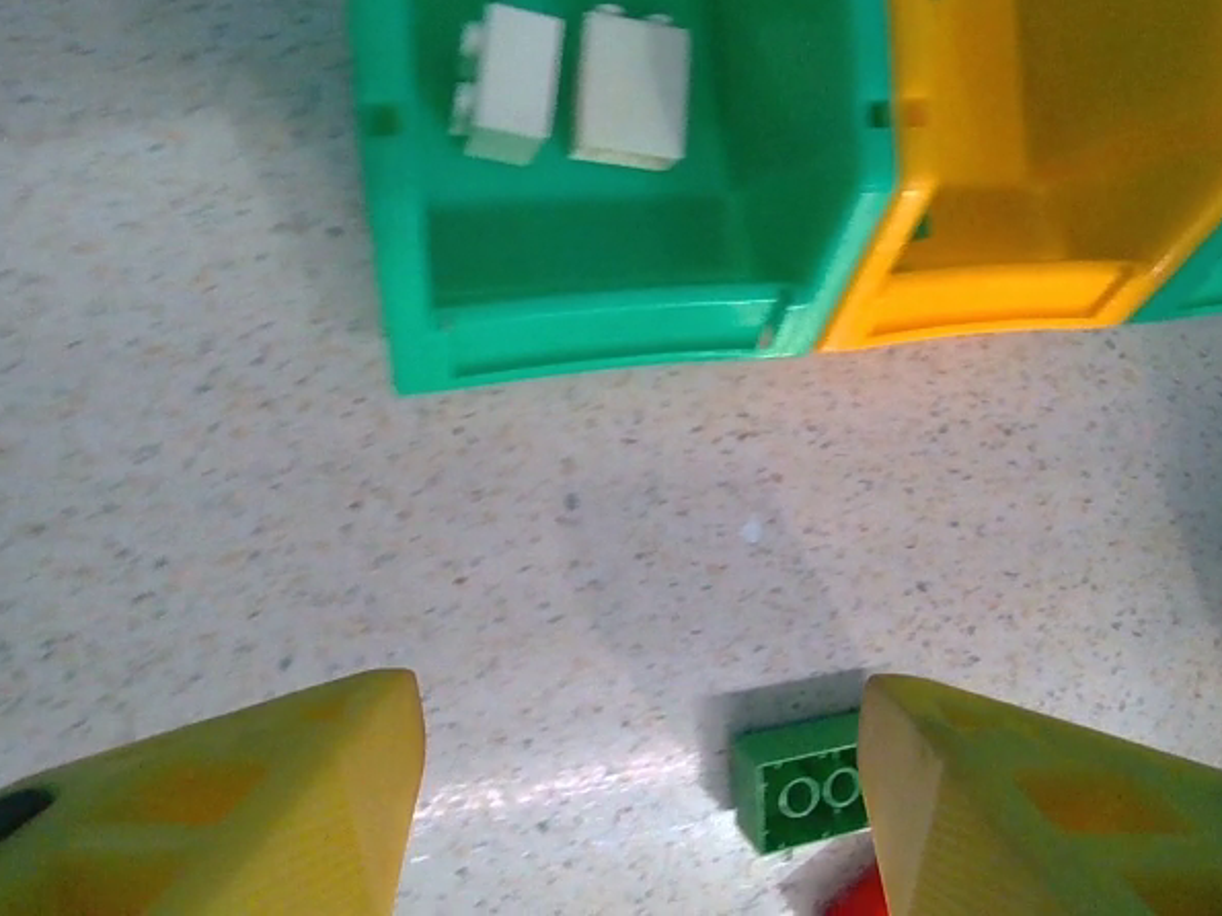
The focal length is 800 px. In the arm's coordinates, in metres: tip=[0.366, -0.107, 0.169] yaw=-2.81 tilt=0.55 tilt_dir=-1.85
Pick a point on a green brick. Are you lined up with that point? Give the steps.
Green brick: at (804, 789)
Where the gripper would land: (471, 519)
Error right in the picture ~ 0.105 m
Error up in the picture ~ -0.091 m
Picture right, in the arm's axes = (cos(yaw), sin(yaw)) = (cos(-2.81), sin(-2.81)) = (-0.946, -0.326)
Picture up, in the arm's axes = (-sin(yaw), cos(yaw)) = (0.326, -0.946)
Move = error right * picture right + error up * picture up = 0.105 * (-0.946, -0.326) + (-0.091) * (0.326, -0.946) = (-0.129, 0.052) m
Goal = tip + move = (0.366, -0.107) + (-0.129, 0.052) = (0.237, -0.055) m
Length of the move = sqrt((-0.129)**2 + 0.052**2) = 0.139 m
Lined up (within 0.02 m)? 0.139 >= 0.02, so no
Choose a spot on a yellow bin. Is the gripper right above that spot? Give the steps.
Yellow bin: at (1081, 157)
Where the gripper would land: (471, 519)
Error right in the picture ~ 0.204 m
Error up in the picture ~ 0.120 m
Picture right, in the arm's axes = (cos(yaw), sin(yaw)) = (cos(-2.81), sin(-2.81)) = (-0.946, -0.326)
Picture up, in the arm's axes = (-sin(yaw), cos(yaw)) = (0.326, -0.946)
Move = error right * picture right + error up * picture up = 0.204 * (-0.946, -0.326) + 0.120 * (0.326, -0.946) = (-0.154, -0.180) m
Goal = tip + move = (0.366, -0.107) + (-0.154, -0.180) = (0.212, -0.287) m
Length of the move = sqrt((-0.154)**2 + (-0.180)**2) = 0.237 m
Lined up (within 0.02 m)? 0.237 >= 0.02, so no
